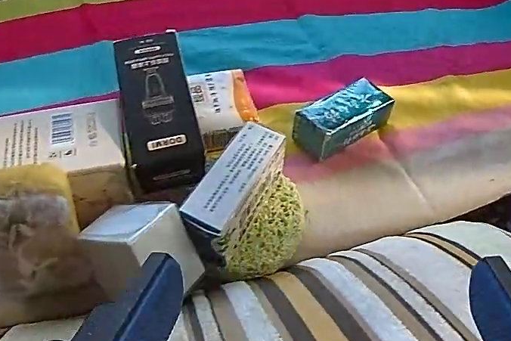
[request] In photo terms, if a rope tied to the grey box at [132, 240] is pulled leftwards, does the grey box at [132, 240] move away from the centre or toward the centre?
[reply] Away from the centre
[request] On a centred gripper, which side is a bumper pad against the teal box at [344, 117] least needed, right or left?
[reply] Left
